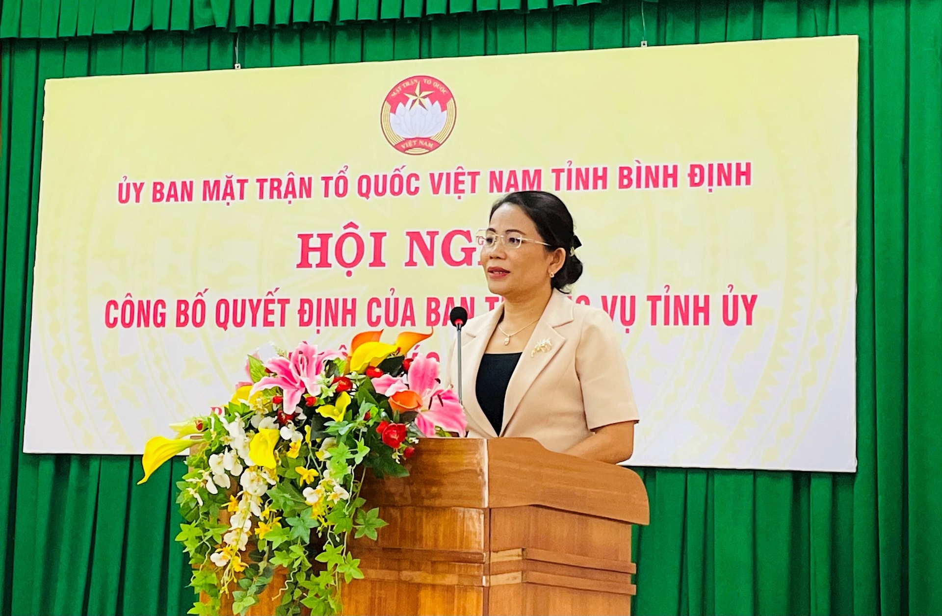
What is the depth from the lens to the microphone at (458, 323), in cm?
592.9
